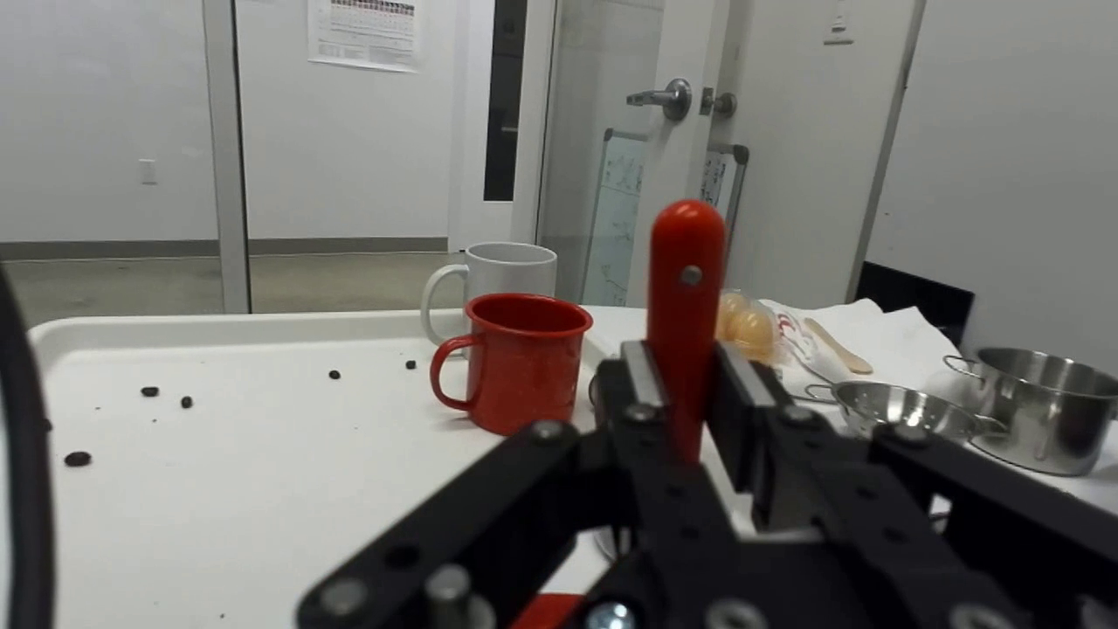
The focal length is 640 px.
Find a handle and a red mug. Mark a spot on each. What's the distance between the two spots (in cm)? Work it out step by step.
Handle: at (456, 269), depth ≈ 53.4 cm
Red mug: at (521, 339), depth ≈ 41.1 cm
Difference in the image plane ≈ 8.1 cm
Depth difference = 53.4 - 41.1 = 12.3 cm
Total distance = sqrt(difference in the image plane^2 + depth difference^2) = sqrt(8.1^2 + 12.3^2) = 14.7 cm
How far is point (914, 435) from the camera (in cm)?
12.0
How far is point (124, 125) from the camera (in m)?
2.623
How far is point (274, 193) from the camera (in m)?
3.005
